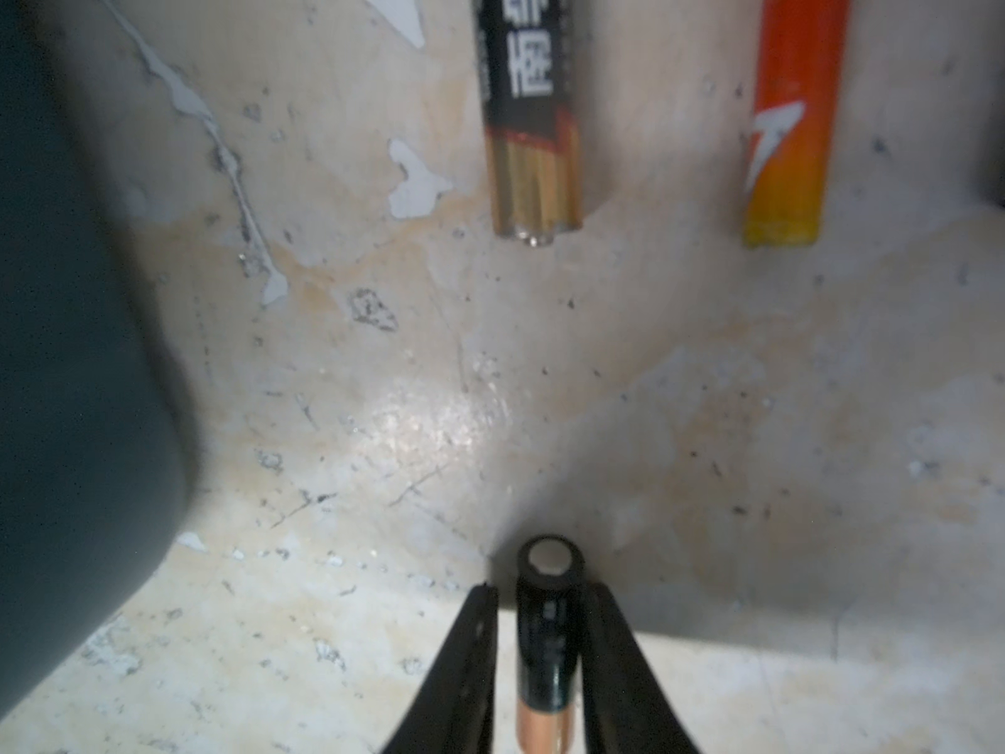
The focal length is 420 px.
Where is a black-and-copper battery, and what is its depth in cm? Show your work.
Position in the image: (521, 32)
Endpoints: (484, 124), (574, 119)
Apparent size = √((574 − 484)² + (124 − 119)²) = 90 px
True size ≈ 1.2 cm
Distance = focal length × true size / apparent size = 420 × 1.2 / 90 = 5.6 cm
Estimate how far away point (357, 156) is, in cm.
7.3
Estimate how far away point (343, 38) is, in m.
0.067
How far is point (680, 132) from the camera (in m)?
0.065
